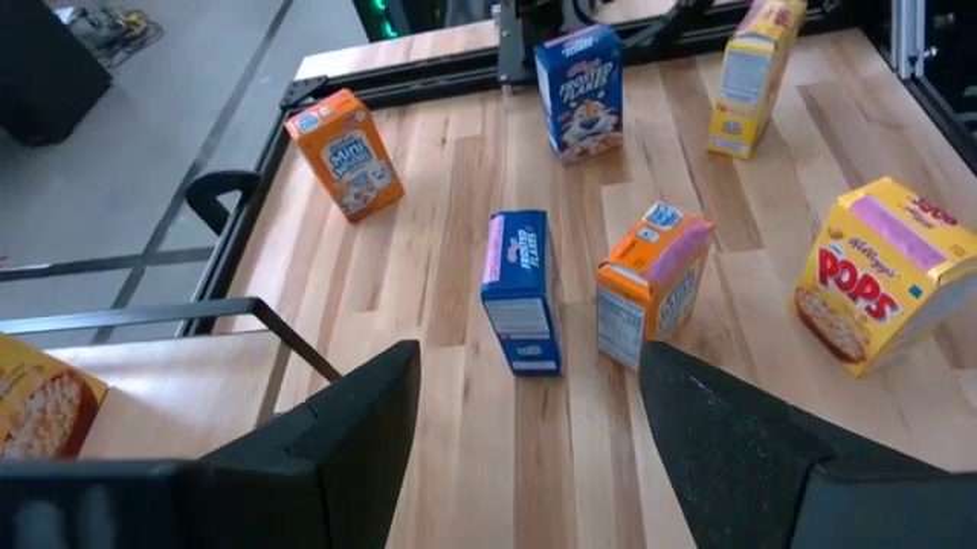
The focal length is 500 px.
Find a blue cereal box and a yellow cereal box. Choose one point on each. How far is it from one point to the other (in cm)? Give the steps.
Blue cereal box: at (521, 281), depth ≈ 31.2 cm
Yellow cereal box: at (890, 269), depth ≈ 28.4 cm
Gap in the image plane ≈ 21.3 cm
Depth gap = 31.2 - 28.4 = 2.8 cm
Straight-line distance = √(gap in the image plane² + depth gap²) = √(21.3² + 2.8²) = 21.5 cm
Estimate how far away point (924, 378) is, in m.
0.34
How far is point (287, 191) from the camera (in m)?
0.63
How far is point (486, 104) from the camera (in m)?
0.65
